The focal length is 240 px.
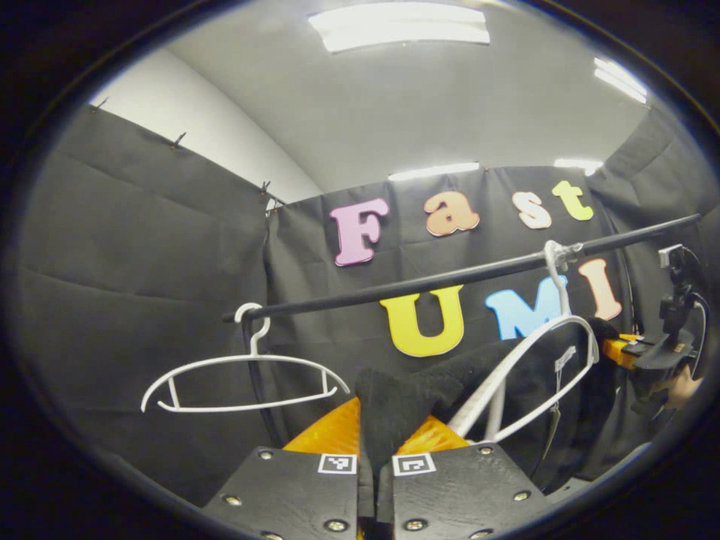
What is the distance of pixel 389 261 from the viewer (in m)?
1.047

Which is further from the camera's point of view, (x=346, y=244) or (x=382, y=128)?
(x=382, y=128)

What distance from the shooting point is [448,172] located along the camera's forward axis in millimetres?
1093

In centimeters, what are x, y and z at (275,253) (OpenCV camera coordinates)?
(-45.9, -10.0, 124.6)

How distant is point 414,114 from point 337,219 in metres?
1.755

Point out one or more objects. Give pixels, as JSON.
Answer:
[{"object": "empty white hanger", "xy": [246, 375]}, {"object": "black knitted garment", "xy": [531, 382]}, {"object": "black horizontal rail", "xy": [418, 286]}]

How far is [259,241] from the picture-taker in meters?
1.224

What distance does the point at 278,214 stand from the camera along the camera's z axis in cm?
135.4

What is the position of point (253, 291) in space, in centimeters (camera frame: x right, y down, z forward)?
(-50.2, 11.2, 104.4)

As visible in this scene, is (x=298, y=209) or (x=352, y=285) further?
(x=298, y=209)

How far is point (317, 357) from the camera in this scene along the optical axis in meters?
0.981

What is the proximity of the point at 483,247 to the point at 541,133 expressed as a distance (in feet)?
7.528

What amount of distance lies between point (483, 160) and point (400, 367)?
2.791 meters

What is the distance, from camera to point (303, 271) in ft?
3.897

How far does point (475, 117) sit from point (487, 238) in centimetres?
193.1

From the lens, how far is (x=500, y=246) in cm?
90.0

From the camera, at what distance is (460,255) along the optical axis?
94.0 centimetres

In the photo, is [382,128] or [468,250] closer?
[468,250]
